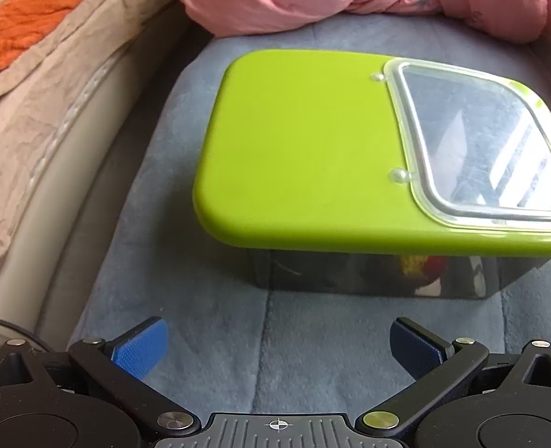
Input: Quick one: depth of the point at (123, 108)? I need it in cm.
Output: Around 88.7 cm.
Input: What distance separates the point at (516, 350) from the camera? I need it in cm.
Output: About 30.1 cm from the camera.
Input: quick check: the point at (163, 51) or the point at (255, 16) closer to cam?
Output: The point at (255, 16) is nearer.
